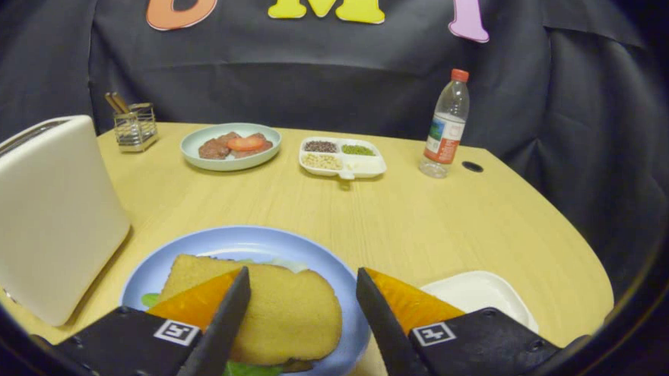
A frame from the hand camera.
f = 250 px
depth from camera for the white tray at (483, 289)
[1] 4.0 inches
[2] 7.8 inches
[2] 7.8 inches

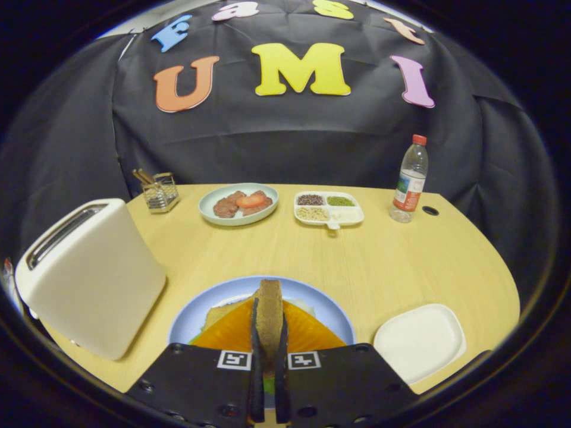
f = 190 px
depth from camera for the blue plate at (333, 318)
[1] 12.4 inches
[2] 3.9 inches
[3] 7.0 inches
[3] 7.0 inches

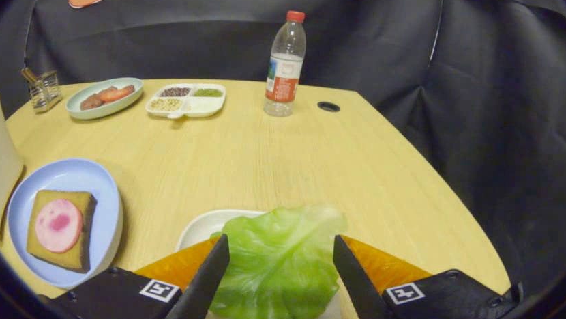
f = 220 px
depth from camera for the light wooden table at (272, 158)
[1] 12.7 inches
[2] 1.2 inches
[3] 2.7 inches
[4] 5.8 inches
[1] 12.7 inches

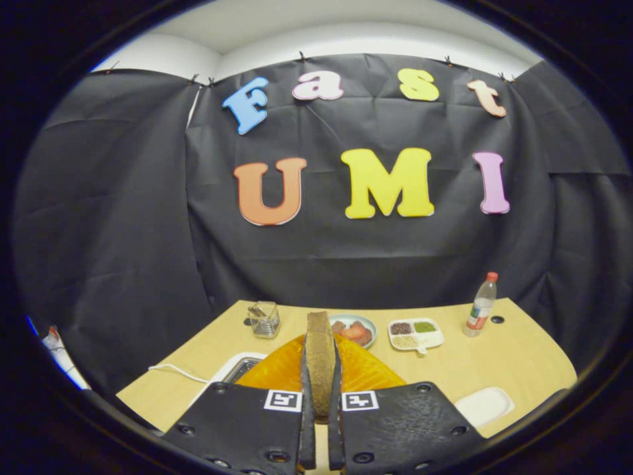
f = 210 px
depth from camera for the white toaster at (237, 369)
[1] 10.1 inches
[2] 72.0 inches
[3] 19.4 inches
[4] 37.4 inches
[1] 10.1 inches

